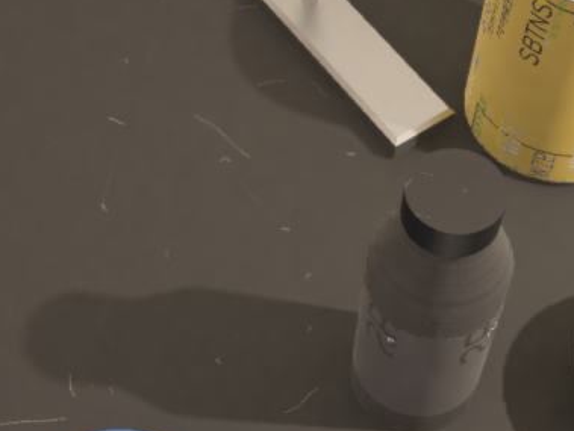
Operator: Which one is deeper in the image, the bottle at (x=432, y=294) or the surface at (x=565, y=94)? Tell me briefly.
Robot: The more distant is the surface at (x=565, y=94).
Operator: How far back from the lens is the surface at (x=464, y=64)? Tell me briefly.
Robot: Estimated at 23.0in.
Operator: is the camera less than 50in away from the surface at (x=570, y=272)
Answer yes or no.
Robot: Yes
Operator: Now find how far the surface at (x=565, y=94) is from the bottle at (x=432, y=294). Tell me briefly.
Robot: It comes to 4.9in.
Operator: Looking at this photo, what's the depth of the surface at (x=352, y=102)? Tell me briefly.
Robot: The camera is 22.1in from the surface at (x=352, y=102).
